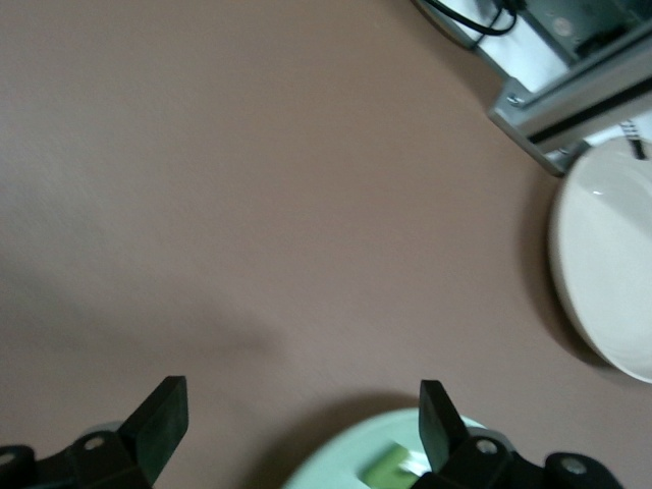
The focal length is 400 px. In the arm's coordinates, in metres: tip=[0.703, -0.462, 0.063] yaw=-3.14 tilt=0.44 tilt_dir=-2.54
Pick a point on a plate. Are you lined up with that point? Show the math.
Plate: at (601, 224)
Going straight down, the gripper lands at: (267, 374)
Error right in the picture ≈ 0.297 m
Error up in the picture ≈ 0.108 m
Picture right, in the arm's axes = (cos(yaw), sin(yaw)) = (cos(-3.14), sin(-3.14)) = (-1.000, -0.002)
Picture up, in the arm's axes = (-sin(yaw), cos(yaw)) = (0.002, -1.000)
Move = error right · picture right + error up · picture up = 0.297 · (-1.000, -0.002) + 0.108 · (0.002, -1.000) = (-0.297, -0.109) m
Goal = tip + move = (0.703, -0.462) + (-0.297, -0.109) = (0.406, -0.571) m
Distance to move = √((-0.297)² + (-0.109)²) = 0.316 m
Lined up (within 0.02 m)? 0.316 ≥ 0.02, so no
